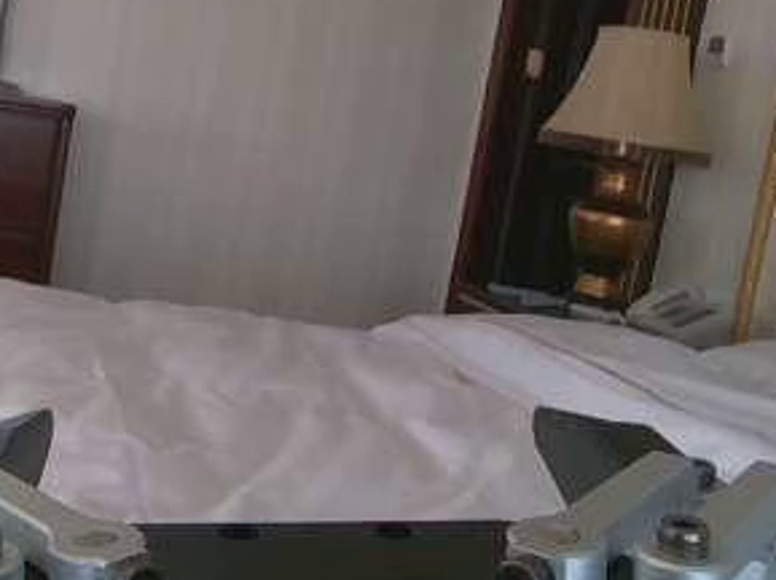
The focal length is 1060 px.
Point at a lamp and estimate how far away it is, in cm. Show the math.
Pixel: (629, 108)
Edge pixels: (572, 235), (683, 39)
Span in pixels = sqrt((683 - 572)^2 + (235 - 39)^2) = 225 px
True span: about 56.4 cm
Distance = focal length * true span / span in pixels = 1060 * 56.4 / 225 = 265.7 cm
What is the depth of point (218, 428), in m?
1.158
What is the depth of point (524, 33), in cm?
384.7
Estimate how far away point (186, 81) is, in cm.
371.9
